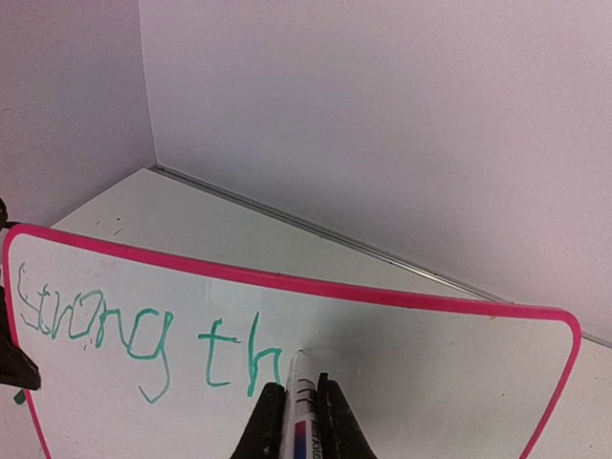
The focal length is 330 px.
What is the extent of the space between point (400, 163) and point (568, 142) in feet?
0.825

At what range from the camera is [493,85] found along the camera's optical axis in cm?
33.9

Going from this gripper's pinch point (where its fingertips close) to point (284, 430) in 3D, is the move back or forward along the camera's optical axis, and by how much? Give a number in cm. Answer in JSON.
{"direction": "back", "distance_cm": 2.3}

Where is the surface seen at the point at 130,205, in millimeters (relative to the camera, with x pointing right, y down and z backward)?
(-348, -54, -621)

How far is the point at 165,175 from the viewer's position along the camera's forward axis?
0.746 metres

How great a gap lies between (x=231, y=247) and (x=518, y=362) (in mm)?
467

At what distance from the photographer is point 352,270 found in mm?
518

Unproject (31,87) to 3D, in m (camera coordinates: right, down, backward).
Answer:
(-0.499, -0.267, -0.433)

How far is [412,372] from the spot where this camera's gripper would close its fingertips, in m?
0.069

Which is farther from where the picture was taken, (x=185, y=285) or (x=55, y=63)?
(x=55, y=63)

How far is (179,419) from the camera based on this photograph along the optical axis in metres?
0.151

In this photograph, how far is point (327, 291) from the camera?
13.7 cm

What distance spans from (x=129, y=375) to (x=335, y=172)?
45.9 cm

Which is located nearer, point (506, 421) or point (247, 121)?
point (506, 421)

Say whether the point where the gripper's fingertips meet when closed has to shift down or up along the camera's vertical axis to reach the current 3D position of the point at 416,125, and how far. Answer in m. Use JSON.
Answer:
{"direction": "up", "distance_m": 0.199}

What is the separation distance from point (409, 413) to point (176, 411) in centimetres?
12.1

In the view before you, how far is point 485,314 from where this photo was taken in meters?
0.138

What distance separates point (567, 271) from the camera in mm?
397

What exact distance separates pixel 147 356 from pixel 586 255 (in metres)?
0.559

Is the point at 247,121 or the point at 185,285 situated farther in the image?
the point at 247,121

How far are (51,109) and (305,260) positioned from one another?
0.576 m

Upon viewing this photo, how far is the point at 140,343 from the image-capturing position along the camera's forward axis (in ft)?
0.486

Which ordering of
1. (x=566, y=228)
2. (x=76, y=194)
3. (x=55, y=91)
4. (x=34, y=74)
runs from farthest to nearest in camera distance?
(x=76, y=194), (x=55, y=91), (x=34, y=74), (x=566, y=228)

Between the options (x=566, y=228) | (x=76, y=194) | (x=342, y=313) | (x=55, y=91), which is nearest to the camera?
(x=342, y=313)

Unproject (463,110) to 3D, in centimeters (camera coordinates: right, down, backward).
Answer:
(21.8, -16.0, -38.1)

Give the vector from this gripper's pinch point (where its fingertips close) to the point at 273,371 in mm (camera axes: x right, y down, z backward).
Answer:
(-14, 14, -49)

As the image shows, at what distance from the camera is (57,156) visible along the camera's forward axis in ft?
1.795
